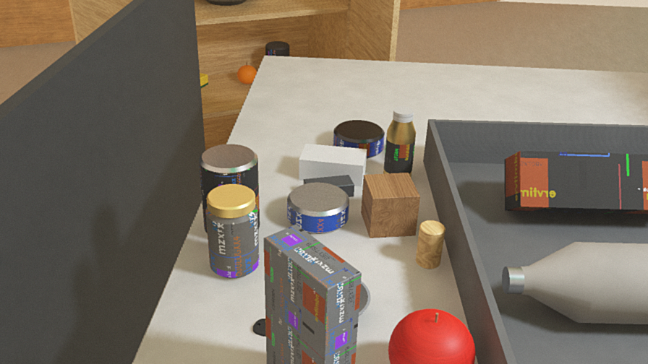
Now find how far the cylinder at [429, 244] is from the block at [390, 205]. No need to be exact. approximately 8 cm
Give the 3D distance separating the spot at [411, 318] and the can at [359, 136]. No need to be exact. approximately 47 cm
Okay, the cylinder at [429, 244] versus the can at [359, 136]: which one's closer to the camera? the cylinder
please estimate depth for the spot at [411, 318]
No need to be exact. approximately 60 cm
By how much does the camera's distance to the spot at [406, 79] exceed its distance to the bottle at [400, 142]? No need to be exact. approximately 43 cm
